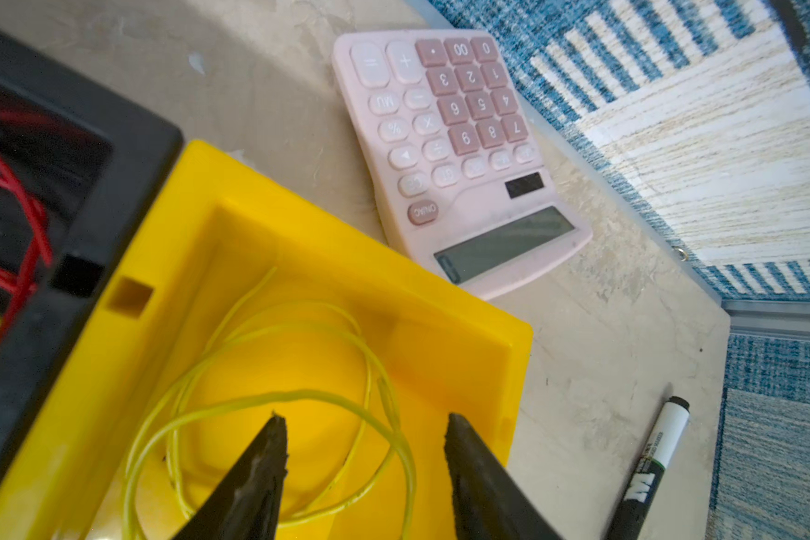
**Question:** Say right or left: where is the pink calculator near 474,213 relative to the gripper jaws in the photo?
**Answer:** right

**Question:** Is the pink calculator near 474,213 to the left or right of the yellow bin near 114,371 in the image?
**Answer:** right

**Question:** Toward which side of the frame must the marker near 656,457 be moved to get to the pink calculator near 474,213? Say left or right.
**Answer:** left

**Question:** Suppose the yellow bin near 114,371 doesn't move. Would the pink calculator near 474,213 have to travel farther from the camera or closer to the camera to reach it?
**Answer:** closer

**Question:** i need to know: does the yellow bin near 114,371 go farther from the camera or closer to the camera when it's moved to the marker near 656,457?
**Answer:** farther

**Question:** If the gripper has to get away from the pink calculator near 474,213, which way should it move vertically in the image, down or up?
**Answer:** down

